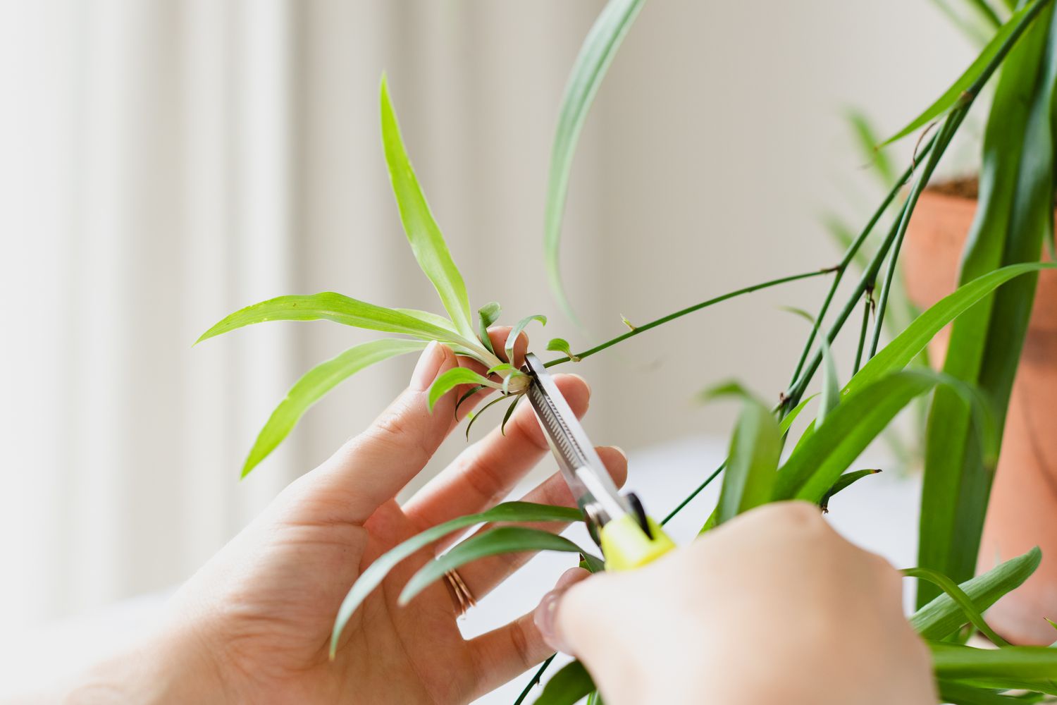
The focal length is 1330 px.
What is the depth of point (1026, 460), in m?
0.68
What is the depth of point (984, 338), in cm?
60.6
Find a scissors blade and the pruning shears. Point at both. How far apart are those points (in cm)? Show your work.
Scissors blade: at (572, 444), depth ≈ 47.2 cm
Pruning shears: at (593, 480), depth ≈ 45.0 cm
Gap across the image ≈ 1.2 cm
Depth gap = 47.2 - 45.0 = 2.2 cm
Straight-line distance = sqrt(gap across the image^2 + depth gap^2) = sqrt(1.2^2 + 2.2^2) = 2.5 cm
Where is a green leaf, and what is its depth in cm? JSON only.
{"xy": [332, 313], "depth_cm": 51.5}
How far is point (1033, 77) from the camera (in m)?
0.63
